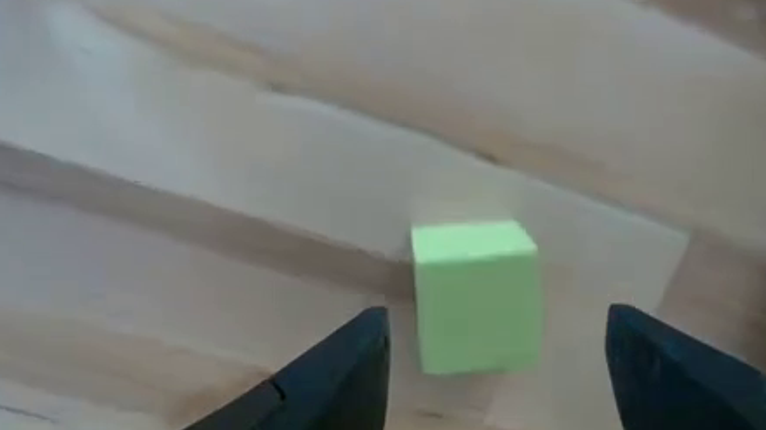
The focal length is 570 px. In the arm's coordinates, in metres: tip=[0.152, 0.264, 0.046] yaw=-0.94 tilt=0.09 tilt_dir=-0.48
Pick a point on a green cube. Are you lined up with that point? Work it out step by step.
Green cube: pixel (476, 295)
Going straight down, the gripper lands at: (485, 270)
Offset right in the image ≈ -0.002 m
Offset up in the image ≈ -0.006 m
Image right, in the arm's axes = (cos(yaw), sin(yaw)) = (cos(-0.94), sin(-0.94)) = (0.590, -0.808)
Image up, in the arm's axes = (-sin(yaw), cos(yaw)) = (0.808, 0.590)
Move = offset right * image right + offset up * image up = -0.002 * (0.590, -0.808) + (-0.006) * (0.808, 0.590) = (-0.006, -0.002) m
New position = tip + move = (0.152, 0.264) + (-0.006, -0.002) = (0.146, 0.262) m
Length of the move = sqrt((-0.006)^2 + (-0.002)^2) = 0.006 m
Lined up (within 0.02 m)? 0.006 < 0.02, so yes
